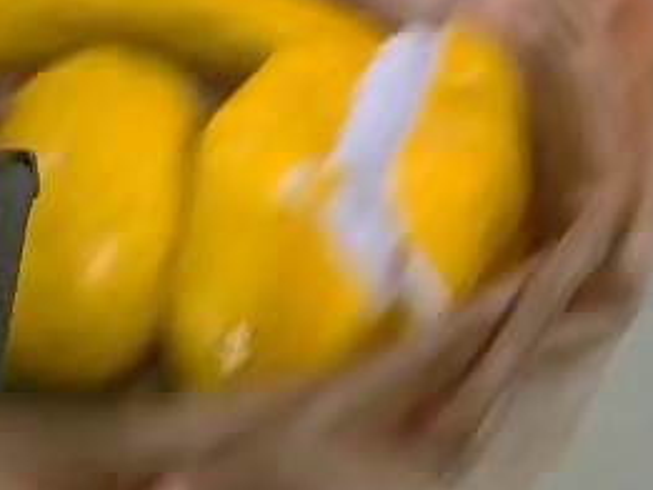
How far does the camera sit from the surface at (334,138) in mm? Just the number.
194
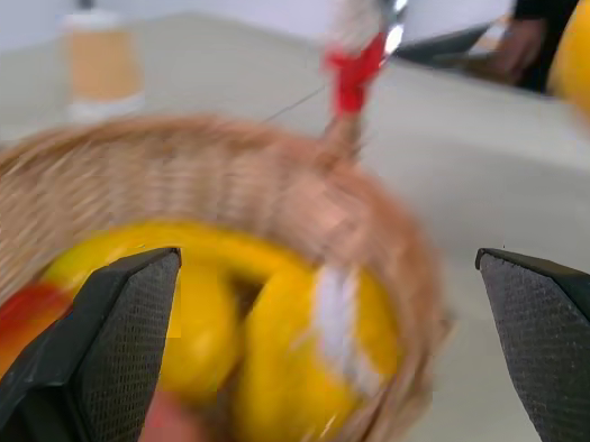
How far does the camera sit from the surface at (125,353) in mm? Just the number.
71
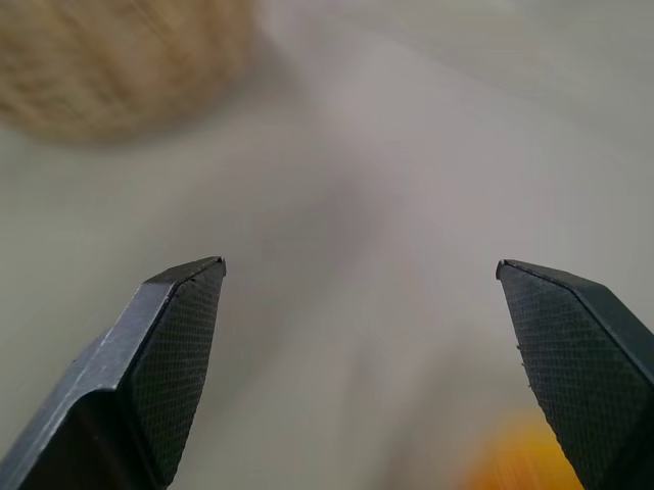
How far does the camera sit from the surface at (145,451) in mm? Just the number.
62
